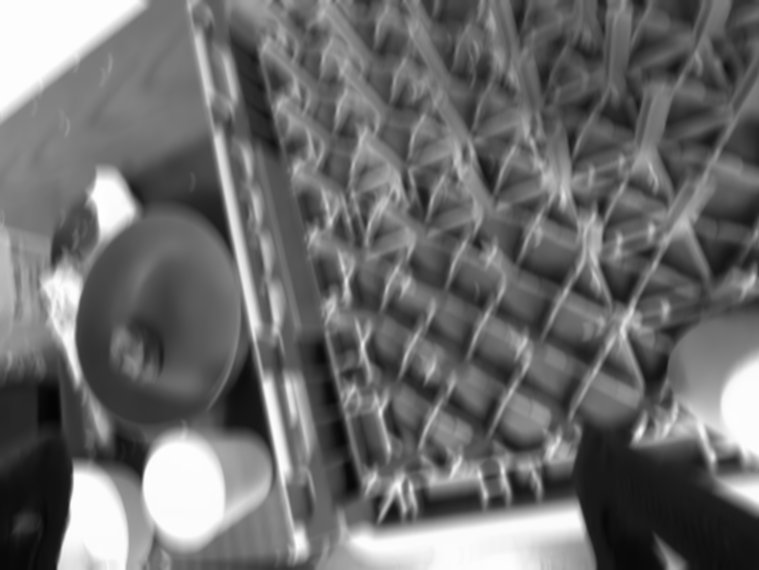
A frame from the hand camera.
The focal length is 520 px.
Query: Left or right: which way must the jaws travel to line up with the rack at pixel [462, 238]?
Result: right
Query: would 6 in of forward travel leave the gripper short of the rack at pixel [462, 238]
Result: yes
